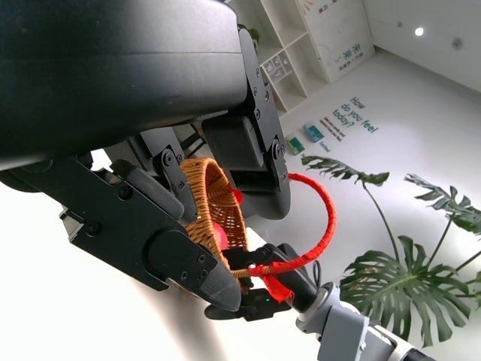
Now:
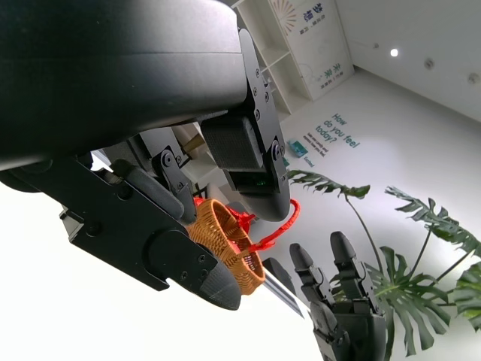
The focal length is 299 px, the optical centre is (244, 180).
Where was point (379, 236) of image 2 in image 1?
[397, 225]
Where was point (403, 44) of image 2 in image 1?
[430, 23]
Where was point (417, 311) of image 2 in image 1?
[435, 302]
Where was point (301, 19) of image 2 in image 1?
out of view
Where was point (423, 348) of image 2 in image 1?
[440, 340]
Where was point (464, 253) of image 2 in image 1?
out of view
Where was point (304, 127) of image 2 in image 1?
[320, 111]
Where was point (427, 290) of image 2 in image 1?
[445, 281]
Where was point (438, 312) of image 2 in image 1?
[457, 304]
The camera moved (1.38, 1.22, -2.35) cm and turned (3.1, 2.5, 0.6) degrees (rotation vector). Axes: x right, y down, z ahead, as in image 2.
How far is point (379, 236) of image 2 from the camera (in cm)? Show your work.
In image 1: (397, 225)
Lens distortion: small
Corrected for the turn = (397, 225) rotated by (-3.1, -2.5, -0.6) degrees = (383, 239)
Parallax in x = 383 - 379 = 4 px, too small to triangulate
Estimated depth: about 274.5 cm
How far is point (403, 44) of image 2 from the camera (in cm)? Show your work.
In image 1: (430, 23)
Lens distortion: small
Corrected for the turn = (430, 23) rotated by (-3.1, -2.5, -0.6) degrees = (406, 45)
Parallax in x = 406 - 403 = 3 px, too small to triangulate
Estimated depth: about 306.2 cm
